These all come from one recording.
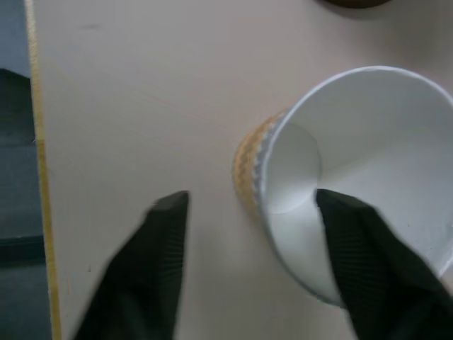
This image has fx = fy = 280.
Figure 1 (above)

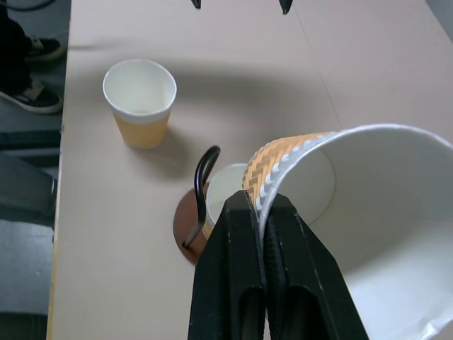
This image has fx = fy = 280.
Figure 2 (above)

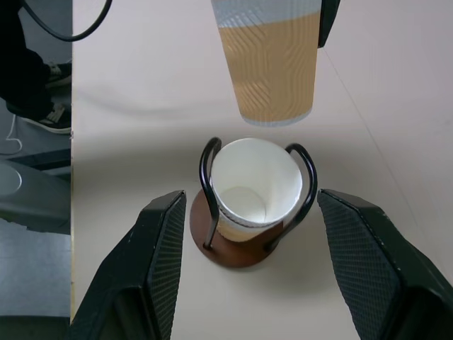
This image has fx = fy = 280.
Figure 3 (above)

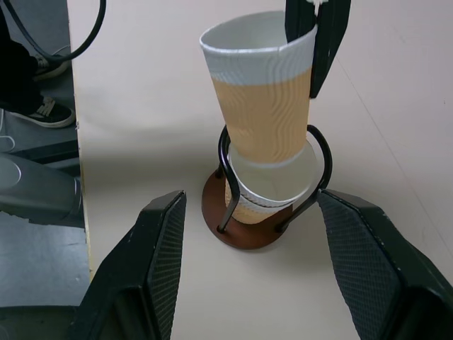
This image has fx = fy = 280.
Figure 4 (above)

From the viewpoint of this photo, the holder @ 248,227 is 31.3 centimeters away.
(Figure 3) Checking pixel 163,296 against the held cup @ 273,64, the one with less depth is pixel 163,296.
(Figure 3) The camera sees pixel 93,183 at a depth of 33.3 centimeters.
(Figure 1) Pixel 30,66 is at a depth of 14.6 centimeters.
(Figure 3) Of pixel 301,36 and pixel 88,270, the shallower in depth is pixel 301,36.
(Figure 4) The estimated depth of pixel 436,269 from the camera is 6.2 centimeters.
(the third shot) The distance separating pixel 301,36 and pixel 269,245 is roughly 21.9 centimeters.
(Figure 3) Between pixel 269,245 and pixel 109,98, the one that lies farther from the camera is pixel 109,98.
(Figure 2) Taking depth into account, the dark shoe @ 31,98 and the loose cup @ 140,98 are 100.3 centimeters apart.
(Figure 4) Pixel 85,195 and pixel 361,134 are 37.1 centimeters apart.
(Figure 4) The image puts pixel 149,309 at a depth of 6.1 centimeters.
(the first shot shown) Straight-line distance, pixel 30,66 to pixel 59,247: 10.0 centimeters.
